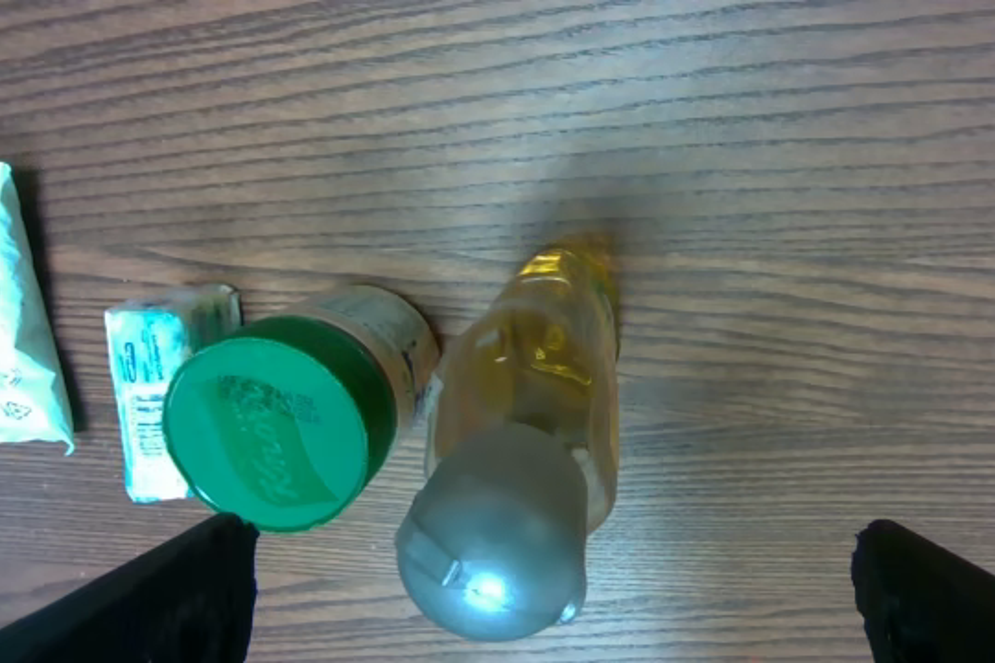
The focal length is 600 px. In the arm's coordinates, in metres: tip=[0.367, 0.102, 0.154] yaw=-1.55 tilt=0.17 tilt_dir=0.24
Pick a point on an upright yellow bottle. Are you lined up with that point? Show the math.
Upright yellow bottle: at (538, 398)
Spot straight below the gripper: (568, 547)
Offset right in the image ≈ -0.007 m
Offset up in the image ≈ 0.014 m
Image right, in the arm's axes = (cos(yaw), sin(yaw)) = (cos(-1.55), sin(-1.55)) = (0.021, -1.000)
Image up, in the arm's axes = (-sin(yaw), cos(yaw)) = (1.000, 0.021)
Move = offset right · image right + offset up · image up = -0.007 · (0.021, -1.000) + 0.014 · (1.000, 0.021) = (0.014, 0.007) m
Goal = tip + move = (0.367, 0.102) + (0.014, 0.007) = (0.381, 0.109) m
Length of the move = √(0.014² + 0.007²) = 0.016 m
Lined up (within 0.02 m)? 0.016 < 0.02, so yes
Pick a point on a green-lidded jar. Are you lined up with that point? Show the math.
Green-lidded jar: at (271, 428)
Spot straight below the gripper: (568, 547)
Offset right in the image ≈ -0.093 m
Offset up in the image ≈ -0.018 m (measured parallel to the ground, though from here the point appears above the landing spot)
Image right, in the arm's axes = (cos(yaw), sin(yaw)) = (cos(-1.55), sin(-1.55)) = (0.021, -1.000)
Image up, in the arm's axes = (-sin(yaw), cos(yaw)) = (1.000, 0.021)
Move = offset right · image right + offset up · image up = -0.093 · (0.021, -1.000) + (-0.018) · (1.000, 0.021) = (-0.020, 0.093) m
Goal = tip + move = (0.367, 0.102) + (-0.020, 0.093) = (0.347, 0.195) m
Length of the move = √((-0.020)² + 0.093²) = 0.095 m
Lined up (within 0.02 m)? 0.095 ≥ 0.02, so no
